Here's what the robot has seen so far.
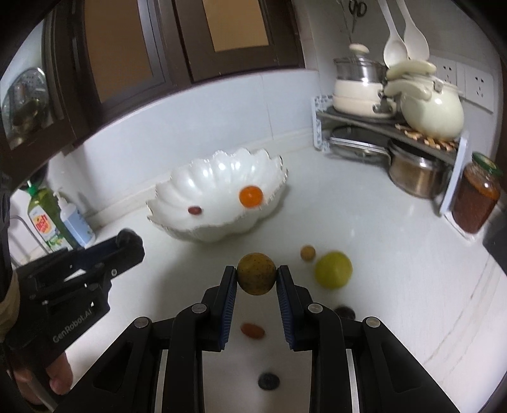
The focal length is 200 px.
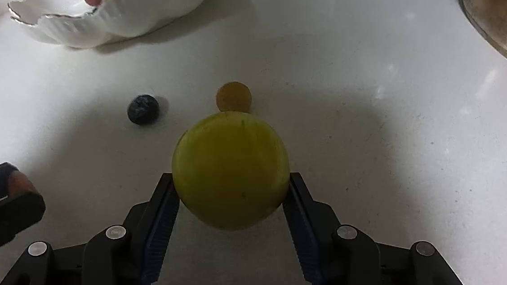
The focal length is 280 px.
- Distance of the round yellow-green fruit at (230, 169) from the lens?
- 3.8 inches from the camera.
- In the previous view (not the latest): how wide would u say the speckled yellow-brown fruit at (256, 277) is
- Just about 0.9 inches.
